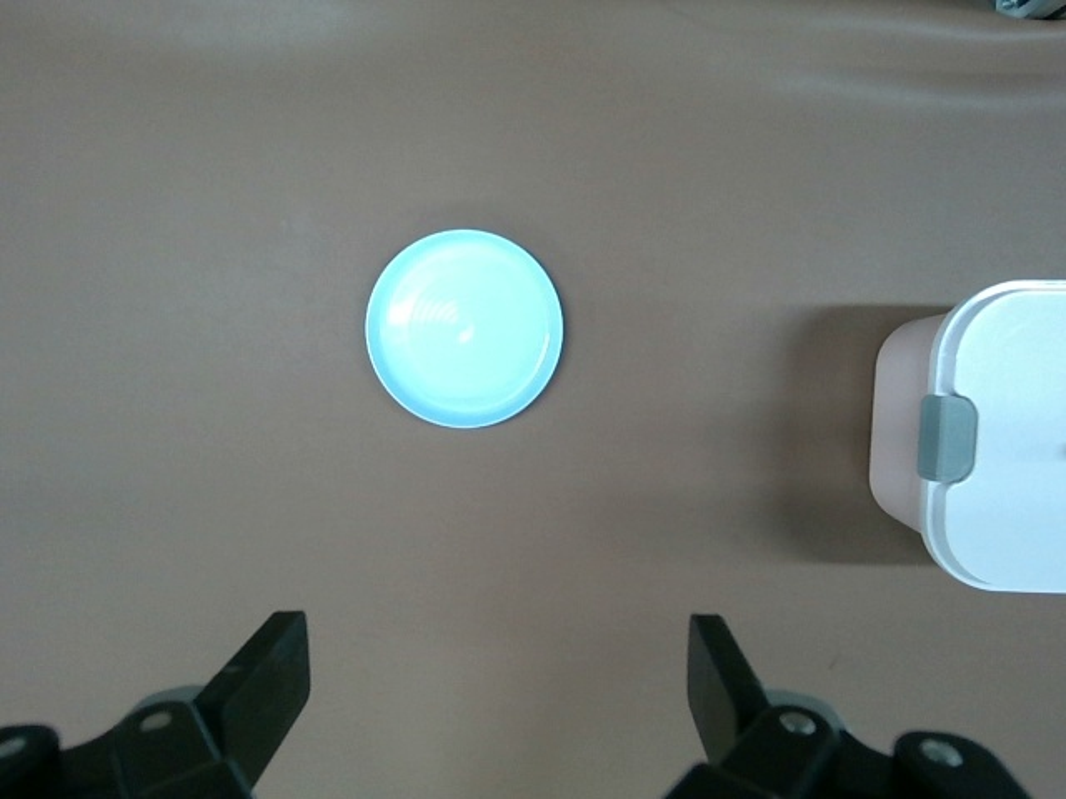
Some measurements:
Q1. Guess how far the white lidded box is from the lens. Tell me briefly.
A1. Around 48.3 centimetres.

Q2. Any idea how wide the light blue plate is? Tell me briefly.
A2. About 18.7 centimetres, judging by the image.

